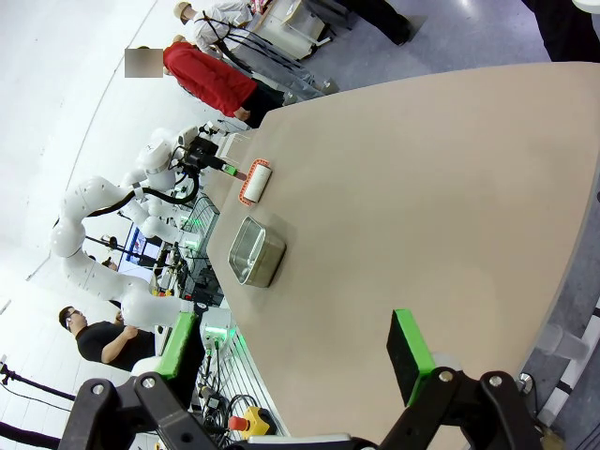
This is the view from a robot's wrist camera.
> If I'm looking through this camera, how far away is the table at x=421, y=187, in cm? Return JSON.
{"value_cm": 42.6}
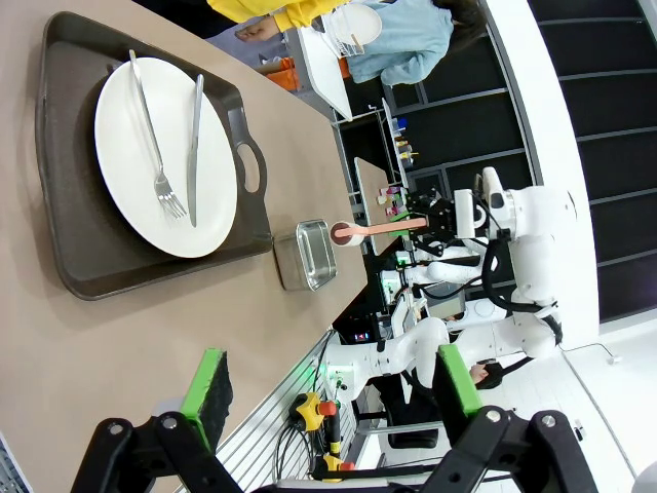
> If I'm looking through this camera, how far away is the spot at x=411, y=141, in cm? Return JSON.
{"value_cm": 489.1}
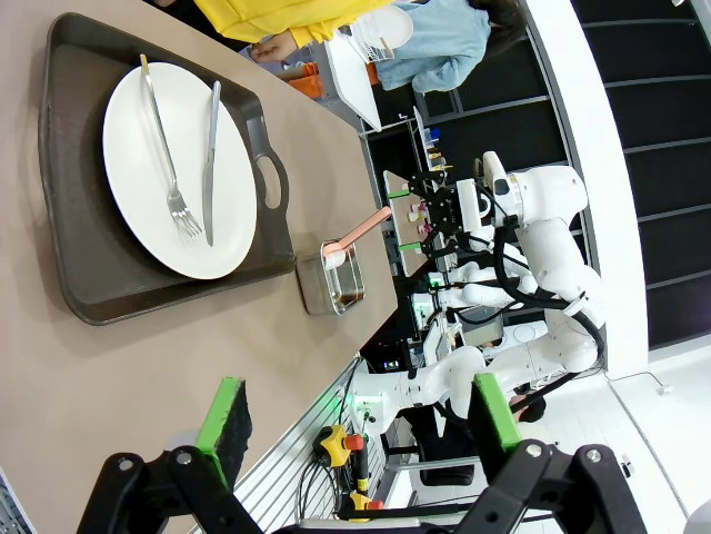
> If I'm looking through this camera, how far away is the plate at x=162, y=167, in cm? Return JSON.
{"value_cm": 38.1}
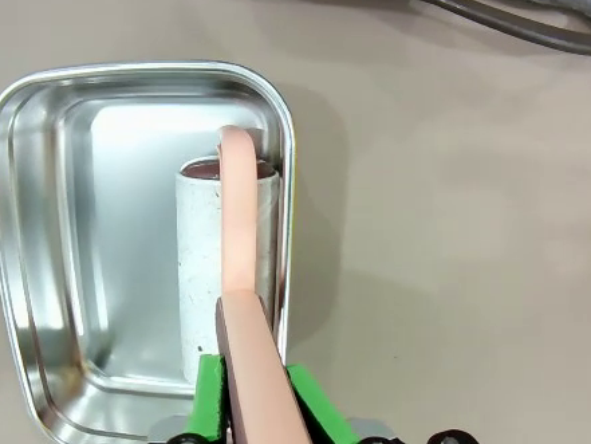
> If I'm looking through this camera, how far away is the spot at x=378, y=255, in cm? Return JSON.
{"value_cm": 24.4}
